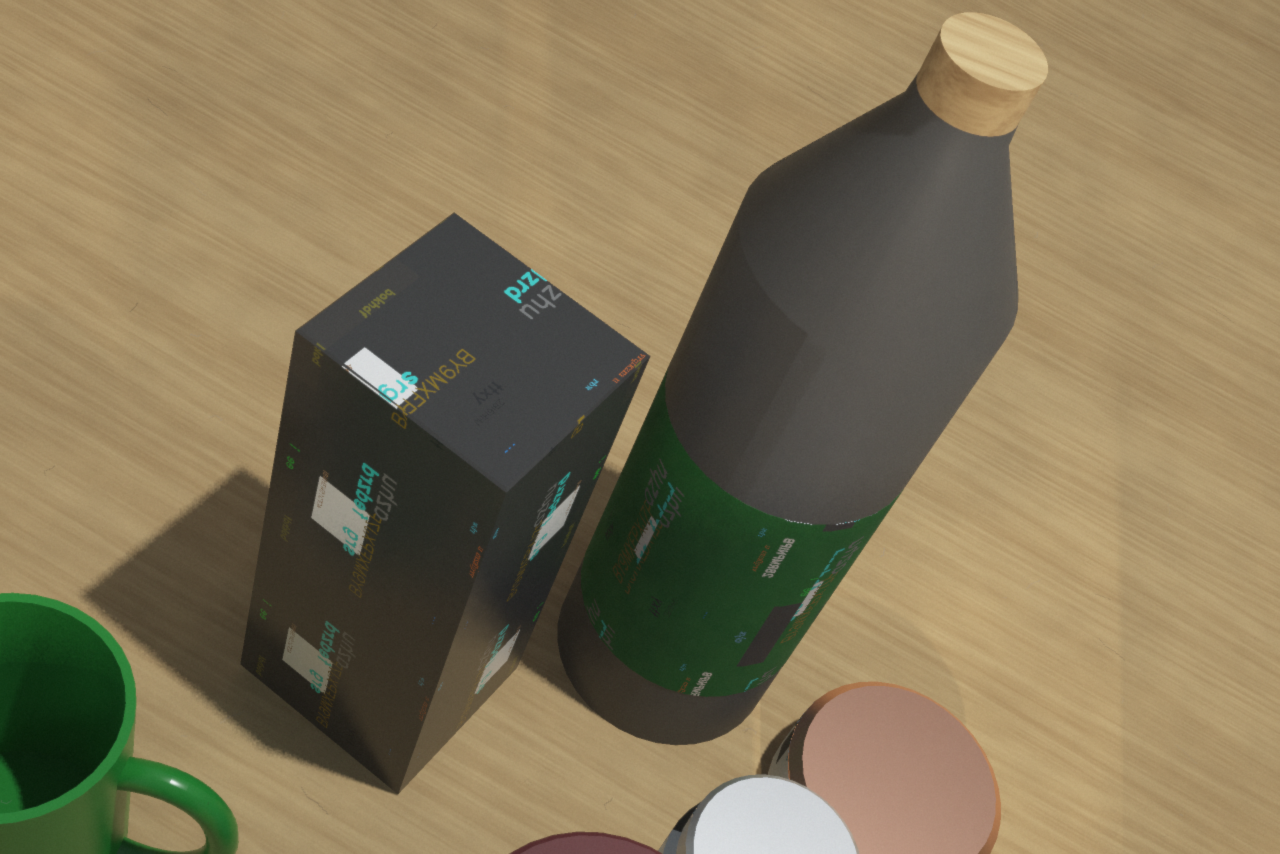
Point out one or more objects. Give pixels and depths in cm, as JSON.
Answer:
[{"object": "bottle", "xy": [805, 392], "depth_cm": 47.1}]

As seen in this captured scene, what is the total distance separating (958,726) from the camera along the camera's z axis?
63.2cm

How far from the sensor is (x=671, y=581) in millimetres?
558

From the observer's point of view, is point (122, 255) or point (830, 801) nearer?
point (830, 801)

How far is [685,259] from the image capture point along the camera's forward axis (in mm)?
798

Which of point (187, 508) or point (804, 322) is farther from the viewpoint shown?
point (187, 508)

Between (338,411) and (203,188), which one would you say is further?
(203,188)

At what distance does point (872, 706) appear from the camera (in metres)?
0.63

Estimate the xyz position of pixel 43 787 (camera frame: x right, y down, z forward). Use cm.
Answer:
(-20.2, 12.2, 55.4)

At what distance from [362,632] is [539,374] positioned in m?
0.12

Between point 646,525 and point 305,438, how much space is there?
125 millimetres

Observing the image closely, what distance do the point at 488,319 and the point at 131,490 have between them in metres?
0.23

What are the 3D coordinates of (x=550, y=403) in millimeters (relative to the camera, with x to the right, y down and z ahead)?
(-25, -7, 467)

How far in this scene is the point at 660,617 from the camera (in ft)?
1.88

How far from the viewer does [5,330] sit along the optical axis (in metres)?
0.67

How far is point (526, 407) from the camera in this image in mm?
464

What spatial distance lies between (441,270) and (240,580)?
199 mm

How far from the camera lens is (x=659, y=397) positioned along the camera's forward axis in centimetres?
54.0
